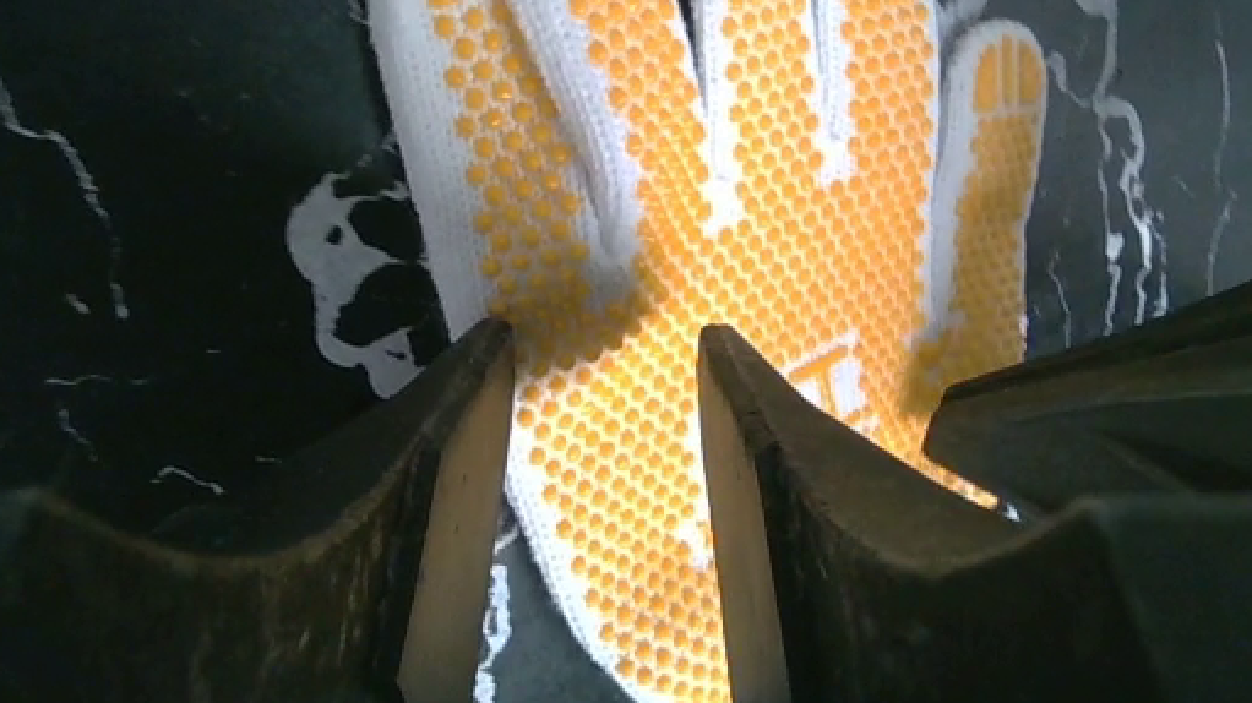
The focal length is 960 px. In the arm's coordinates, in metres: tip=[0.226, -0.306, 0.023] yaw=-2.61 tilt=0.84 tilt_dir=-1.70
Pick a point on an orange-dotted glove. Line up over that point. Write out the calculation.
Orange-dotted glove: pixel (621, 192)
Going straight down, the gripper lands at: (585, 336)
Offset right in the picture: about 0.005 m
Offset up in the picture: about 0.023 m
Picture right, in the arm's axes = (cos(yaw), sin(yaw)) = (cos(-2.61), sin(-2.61)) = (-0.862, -0.507)
Picture up, in the arm's axes = (-sin(yaw), cos(yaw)) = (0.507, -0.862)
Move = offset right * picture right + offset up * picture up = 0.005 * (-0.862, -0.507) + 0.023 * (0.507, -0.862) = (0.007, -0.022) m
Goal = tip + move = (0.226, -0.306) + (0.007, -0.022) = (0.233, -0.328) m
Distance to move = sqrt(0.007^2 + (-0.022)^2) = 0.023 m
Lined up to begin with (within 0.02 m)? 0.023 >= 0.02, so no
